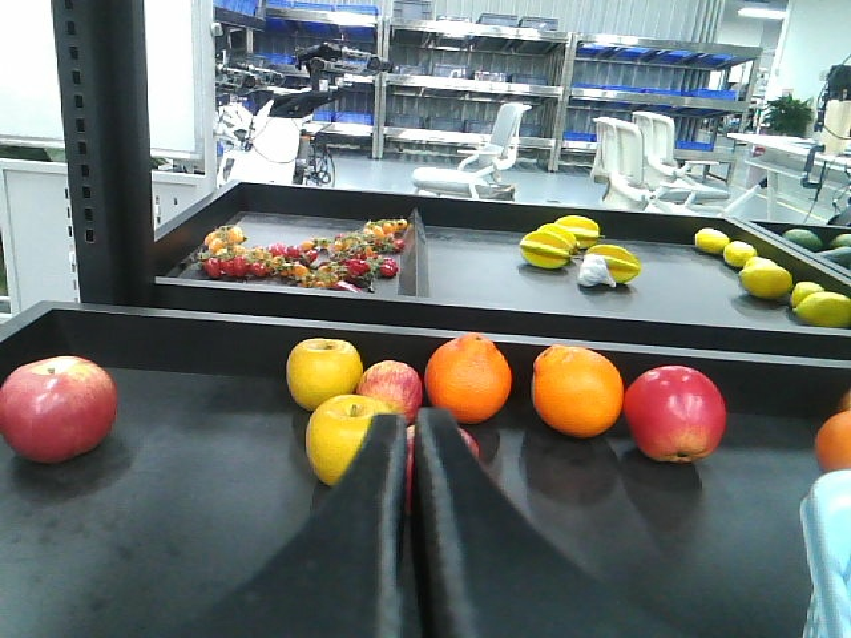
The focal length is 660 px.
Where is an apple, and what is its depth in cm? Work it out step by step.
Location: (57, 399)
Edges: (59, 356), (59, 461)
Size in pixels = 461 - 356 = 105 px
Actual size ≈ 8.8 cm
Depth = focal length · actual size / size in pixels = 660 · 8.8 / 105 = 55.3 cm
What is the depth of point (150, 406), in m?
0.68
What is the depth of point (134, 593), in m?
0.45
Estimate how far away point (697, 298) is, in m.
1.15
